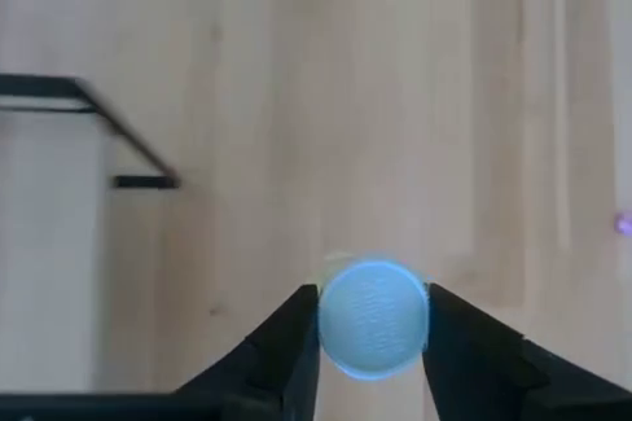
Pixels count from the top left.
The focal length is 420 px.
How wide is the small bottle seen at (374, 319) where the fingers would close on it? Somewhere near 24 millimetres.
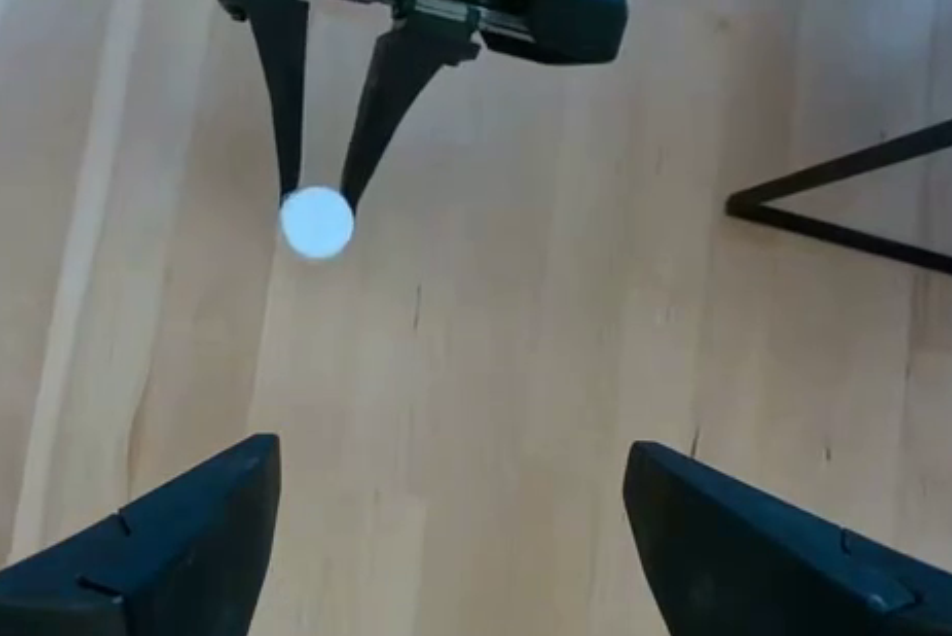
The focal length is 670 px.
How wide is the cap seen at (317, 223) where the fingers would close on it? Somewhere near 27 millimetres.
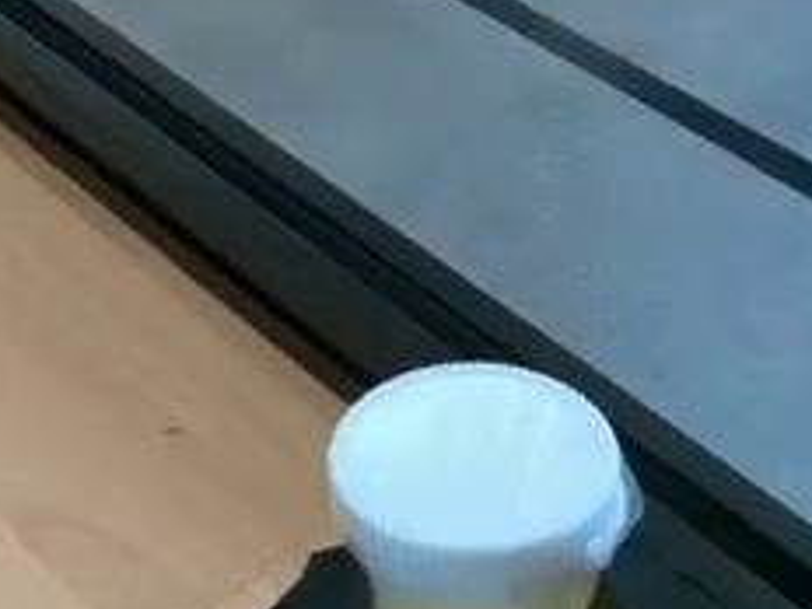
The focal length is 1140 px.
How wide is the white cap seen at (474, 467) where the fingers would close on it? Somewhere near 27 millimetres.
